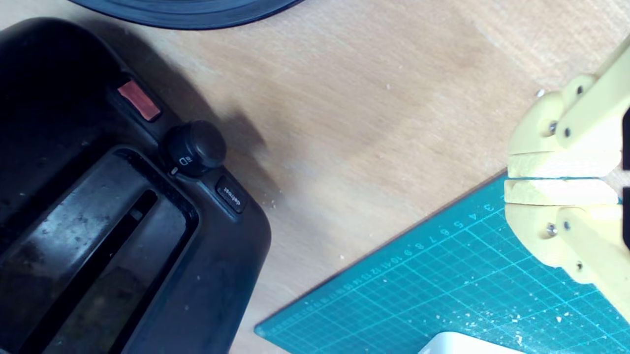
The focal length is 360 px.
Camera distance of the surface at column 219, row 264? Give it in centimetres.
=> 25.1 centimetres
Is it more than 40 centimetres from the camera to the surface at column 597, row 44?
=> nope
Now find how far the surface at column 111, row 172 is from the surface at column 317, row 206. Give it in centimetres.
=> 17.8 centimetres
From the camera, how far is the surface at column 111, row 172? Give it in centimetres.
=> 20.8 centimetres
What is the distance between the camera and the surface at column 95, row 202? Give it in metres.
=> 0.197 metres
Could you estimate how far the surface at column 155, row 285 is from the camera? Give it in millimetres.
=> 210 millimetres
